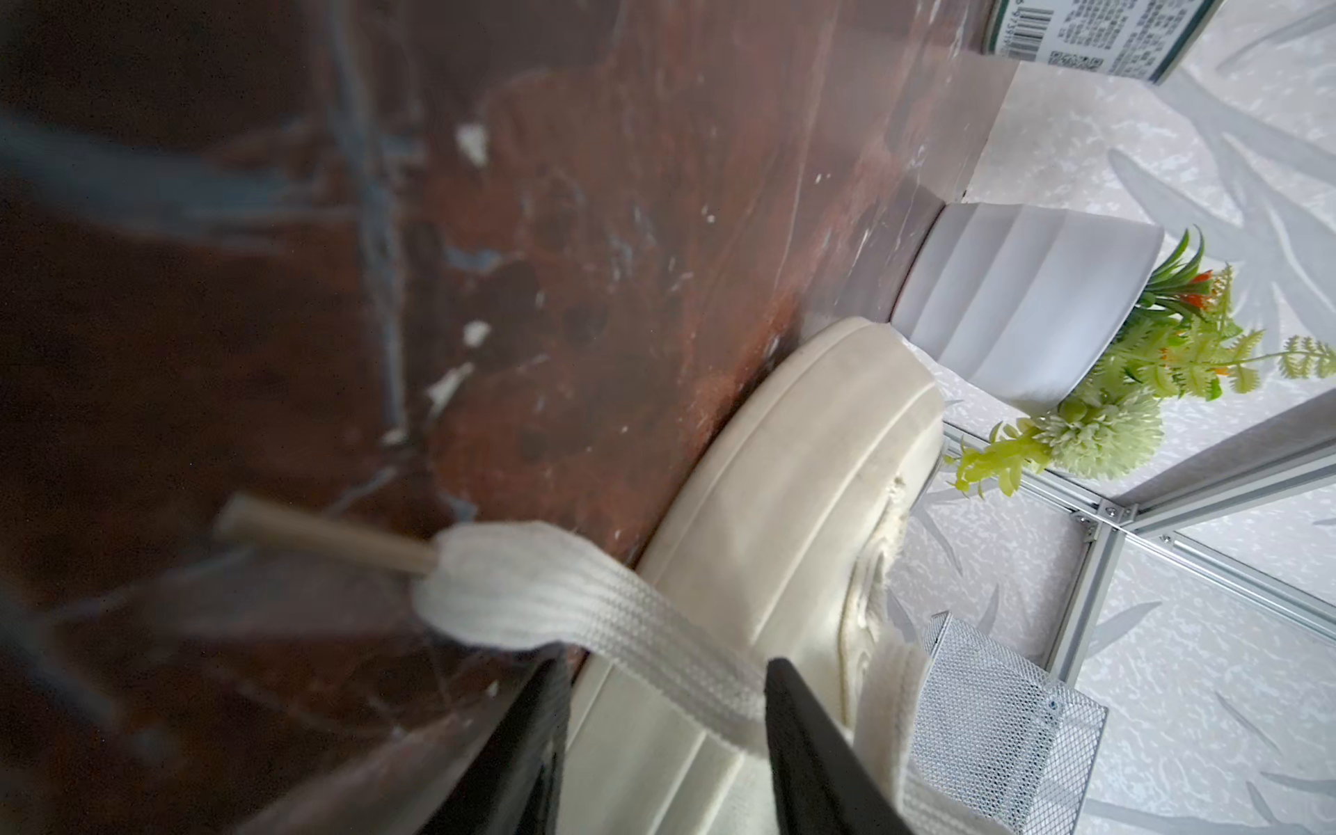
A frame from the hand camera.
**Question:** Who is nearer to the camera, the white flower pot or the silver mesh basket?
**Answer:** the white flower pot

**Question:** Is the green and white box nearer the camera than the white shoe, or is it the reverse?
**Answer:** the white shoe

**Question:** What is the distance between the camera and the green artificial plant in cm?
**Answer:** 28.0 cm

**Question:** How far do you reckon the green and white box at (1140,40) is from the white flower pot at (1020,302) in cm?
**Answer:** 15.2 cm

